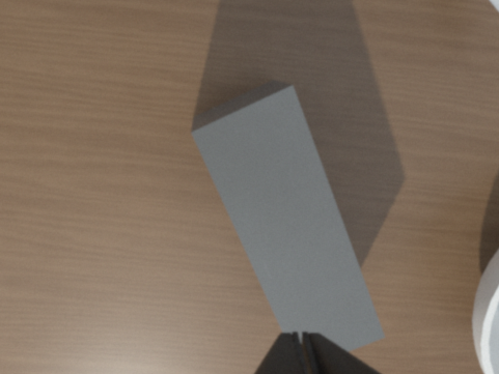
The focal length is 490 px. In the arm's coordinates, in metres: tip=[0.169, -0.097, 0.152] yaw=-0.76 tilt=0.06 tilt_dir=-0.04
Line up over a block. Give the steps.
Block: at (286, 214)
Where the gripper would land: (266, 246)
Offset right in the picture: about 0.007 m
Offset up in the picture: about 0.011 m
Picture right, in the arm's axes = (cos(yaw), sin(yaw)) = (cos(-0.76), sin(-0.76)) = (0.725, -0.689)
Picture up, in the arm's axes = (-sin(yaw), cos(yaw)) = (0.689, 0.725)
Move = offset right * picture right + offset up * picture up = 0.007 * (0.725, -0.689) + 0.011 * (0.689, 0.725) = (0.013, 0.003) m
Goal = tip + move = (0.169, -0.097) + (0.013, 0.003) = (0.182, -0.094) m
Distance to move = sqrt(0.013^2 + 0.003^2) = 0.013 m
Lined up before moving (within 0.02 m)? 0.013 < 0.02, so yes
